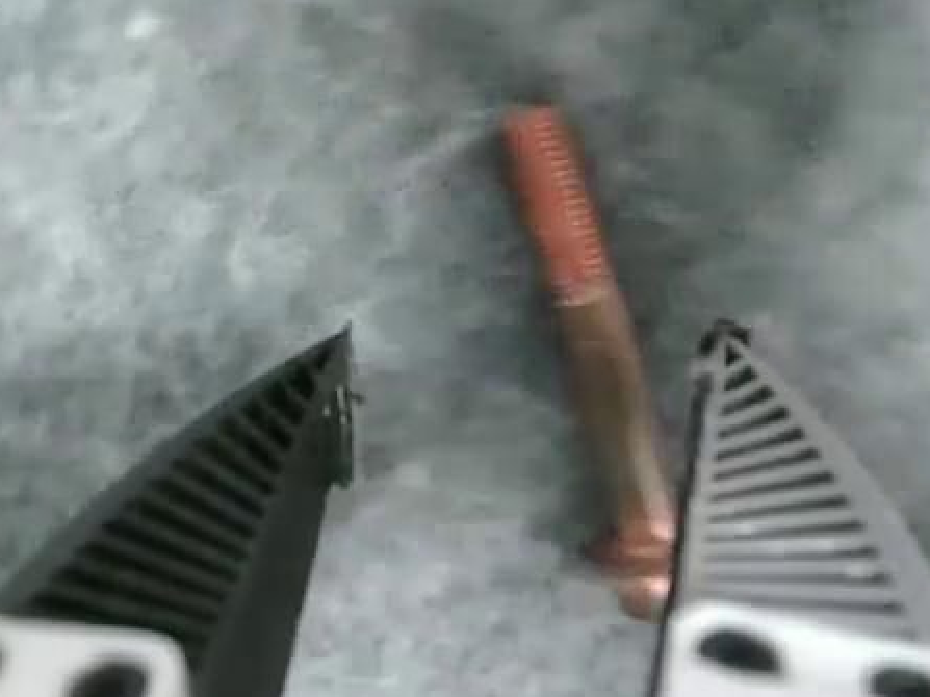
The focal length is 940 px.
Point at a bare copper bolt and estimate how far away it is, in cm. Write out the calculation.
Pixel: (579, 311)
Edges: (540, 105), (651, 614)
Span in the image = sqrt((651 - 540)^2 + (614 - 105)^2) = 521 px
Real span ≈ 7.5 cm
Distance from the camera = focal length * real span / span in the image = 940 * 7.5 / 521 = 13.5 cm
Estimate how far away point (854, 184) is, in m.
0.137
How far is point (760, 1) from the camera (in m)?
0.137
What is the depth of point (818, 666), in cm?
7.1
